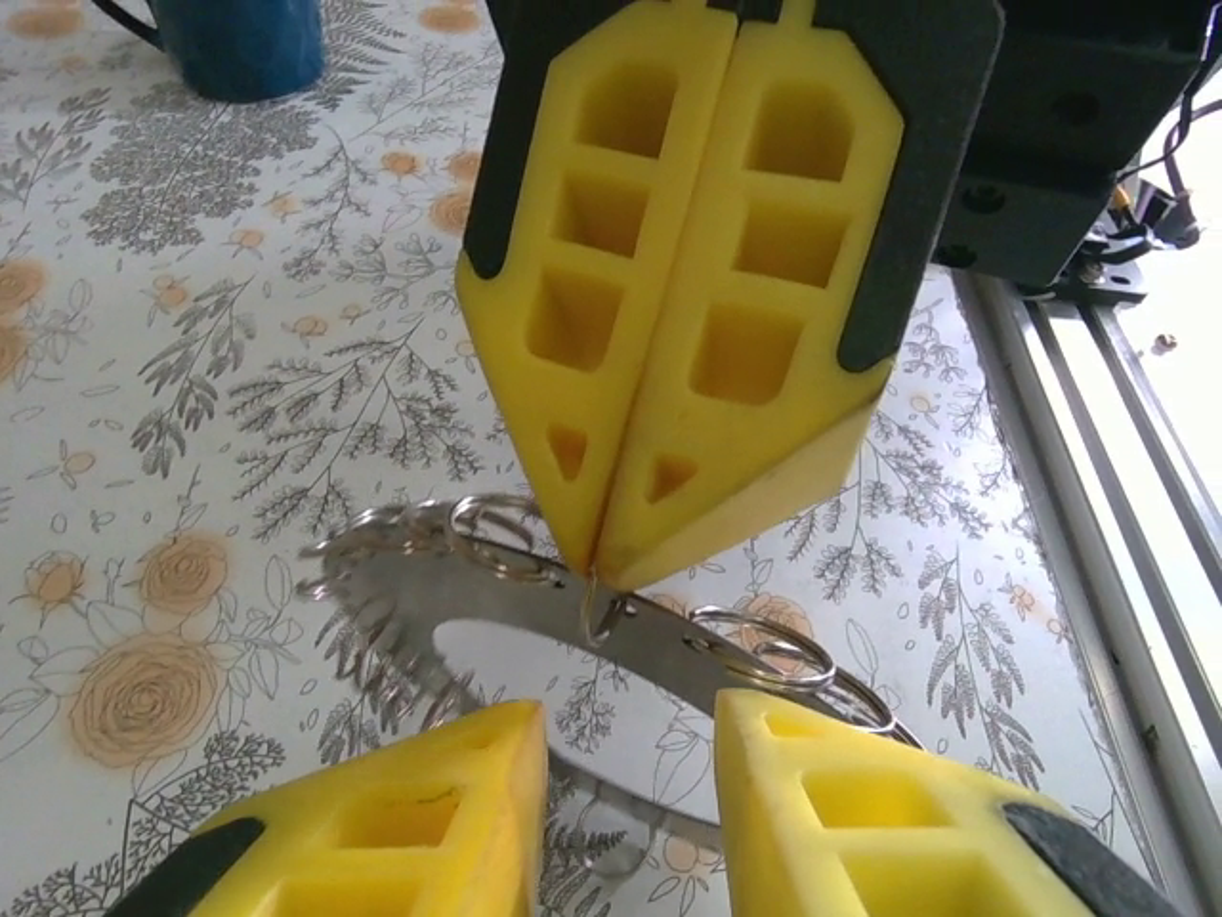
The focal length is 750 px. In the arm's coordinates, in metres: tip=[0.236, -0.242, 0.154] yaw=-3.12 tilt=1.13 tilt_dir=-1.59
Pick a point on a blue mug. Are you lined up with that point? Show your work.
Blue mug: pixel (235, 48)
Going straight down, the gripper lands at: (587, 904)
Offset right in the image: about -0.195 m
Offset up in the image: about 0.381 m
Image right, in the arm's axes = (cos(yaw), sin(yaw)) = (cos(-3.12), sin(-3.12)) = (-1.000, -0.022)
Image up, in the arm's axes = (-sin(yaw), cos(yaw)) = (0.022, -1.000)
Move = offset right * image right + offset up * image up = -0.195 * (-1.000, -0.022) + 0.381 * (0.022, -1.000) = (0.203, -0.377) m
Goal = tip + move = (0.236, -0.242) + (0.203, -0.377) = (0.439, -0.619) m
Length of the move = sqrt(0.203^2 + (-0.377)^2) = 0.428 m
Lined up (within 0.02 m)? 0.428 >= 0.02, so no
